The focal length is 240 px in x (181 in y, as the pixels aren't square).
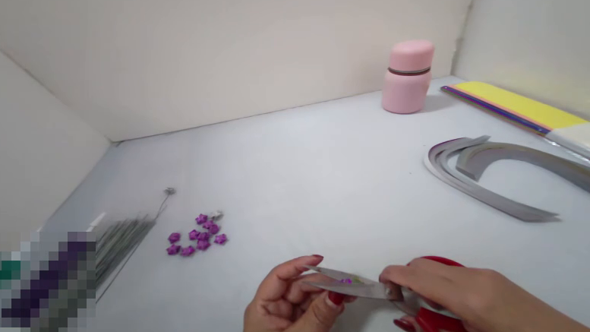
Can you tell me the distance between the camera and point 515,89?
1.384 ft

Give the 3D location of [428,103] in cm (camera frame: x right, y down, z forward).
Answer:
(27.9, -17.6, 46.9)

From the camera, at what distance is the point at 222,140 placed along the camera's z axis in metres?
0.46

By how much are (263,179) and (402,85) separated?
33.1 centimetres

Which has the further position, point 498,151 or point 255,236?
point 498,151

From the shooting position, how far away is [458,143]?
0.36 meters

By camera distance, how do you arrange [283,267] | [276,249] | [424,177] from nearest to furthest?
[283,267], [276,249], [424,177]

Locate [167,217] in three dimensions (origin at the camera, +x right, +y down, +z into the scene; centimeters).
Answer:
(-17.6, 8.9, 35.1)

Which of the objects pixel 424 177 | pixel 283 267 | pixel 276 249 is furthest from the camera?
pixel 424 177

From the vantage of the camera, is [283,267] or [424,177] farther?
[424,177]

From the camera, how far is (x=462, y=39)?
463 millimetres

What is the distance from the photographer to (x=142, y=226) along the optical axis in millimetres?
346

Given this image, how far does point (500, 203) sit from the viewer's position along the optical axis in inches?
11.64

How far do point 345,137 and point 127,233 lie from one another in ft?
1.21

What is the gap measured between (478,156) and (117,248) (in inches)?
20.09

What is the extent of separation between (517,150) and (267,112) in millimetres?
443

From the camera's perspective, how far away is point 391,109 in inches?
18.00

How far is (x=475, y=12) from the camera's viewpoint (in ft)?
1.28

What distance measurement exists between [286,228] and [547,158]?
375mm

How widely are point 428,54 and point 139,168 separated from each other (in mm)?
555

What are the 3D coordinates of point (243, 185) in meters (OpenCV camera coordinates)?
(-0.079, 0.035, 0.372)

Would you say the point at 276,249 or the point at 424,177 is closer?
the point at 276,249

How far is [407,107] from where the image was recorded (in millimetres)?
442
